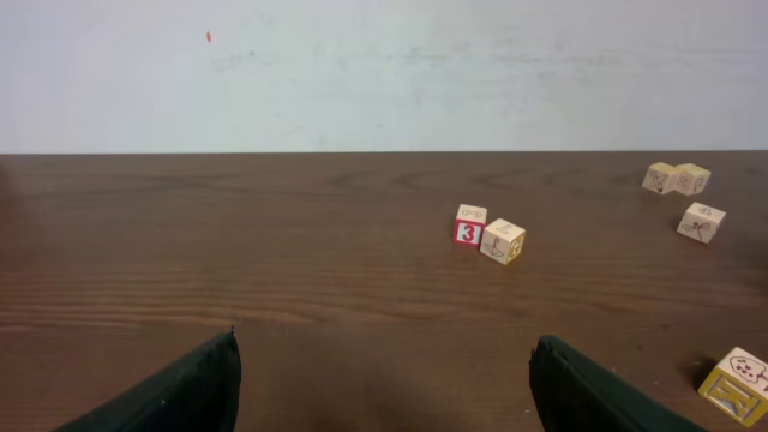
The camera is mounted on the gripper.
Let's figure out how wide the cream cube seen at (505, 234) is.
I'd say 40 mm.
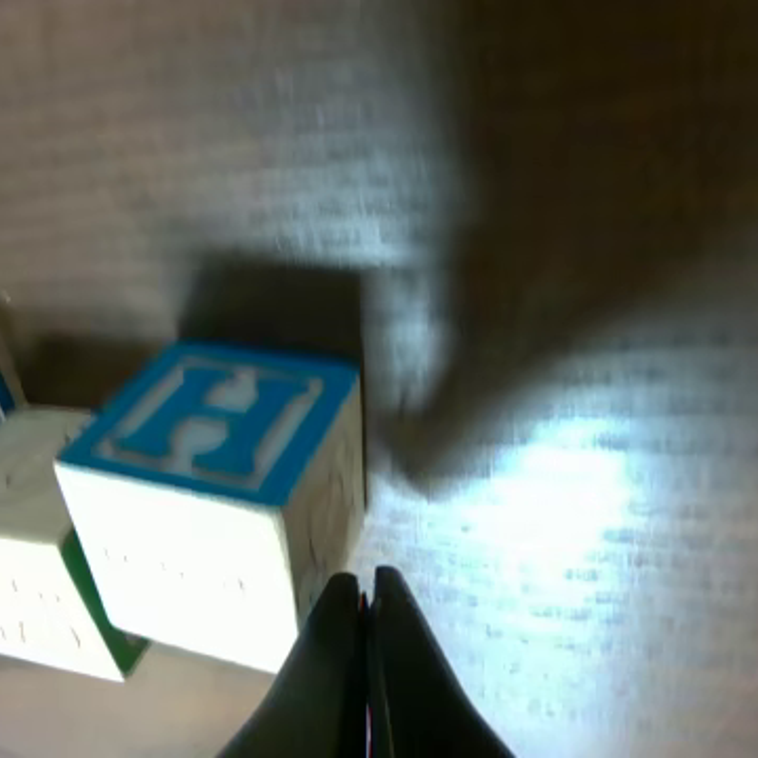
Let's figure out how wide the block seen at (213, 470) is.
I'd say 42 mm.
